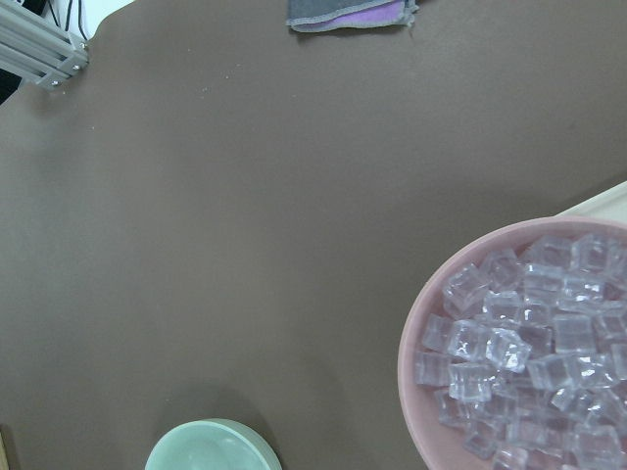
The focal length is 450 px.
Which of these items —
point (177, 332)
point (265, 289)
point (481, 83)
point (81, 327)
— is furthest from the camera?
point (81, 327)

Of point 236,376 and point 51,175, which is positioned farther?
point 51,175

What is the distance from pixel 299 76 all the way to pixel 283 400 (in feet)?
1.03

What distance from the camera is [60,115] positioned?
1.758 feet

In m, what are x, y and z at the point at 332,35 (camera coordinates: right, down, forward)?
(0.017, -0.189, 0.433)

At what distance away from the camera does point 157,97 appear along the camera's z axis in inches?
19.41

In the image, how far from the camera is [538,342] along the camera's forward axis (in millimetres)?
310

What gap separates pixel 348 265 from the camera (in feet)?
1.37

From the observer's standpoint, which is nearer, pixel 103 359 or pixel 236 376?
pixel 236 376

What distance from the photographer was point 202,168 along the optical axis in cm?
47.1

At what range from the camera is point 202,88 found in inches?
18.72

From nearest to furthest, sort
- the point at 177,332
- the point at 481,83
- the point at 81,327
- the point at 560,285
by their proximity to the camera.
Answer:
the point at 560,285, the point at 481,83, the point at 177,332, the point at 81,327

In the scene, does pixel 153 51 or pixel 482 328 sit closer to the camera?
pixel 482 328

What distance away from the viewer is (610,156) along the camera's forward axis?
355 millimetres

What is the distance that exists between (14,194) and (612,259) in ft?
2.04

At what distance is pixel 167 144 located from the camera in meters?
0.49

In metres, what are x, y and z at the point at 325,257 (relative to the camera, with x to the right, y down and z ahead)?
(0.010, 0.022, 0.425)

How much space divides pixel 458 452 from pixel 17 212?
1.800 feet

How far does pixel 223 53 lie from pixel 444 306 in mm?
336

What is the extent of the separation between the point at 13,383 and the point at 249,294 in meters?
0.33

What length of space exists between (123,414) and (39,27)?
0.41m

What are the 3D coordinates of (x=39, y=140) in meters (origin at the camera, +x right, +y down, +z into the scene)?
(-0.331, -0.112, 0.544)

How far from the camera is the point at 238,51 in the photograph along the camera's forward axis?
1.523 ft
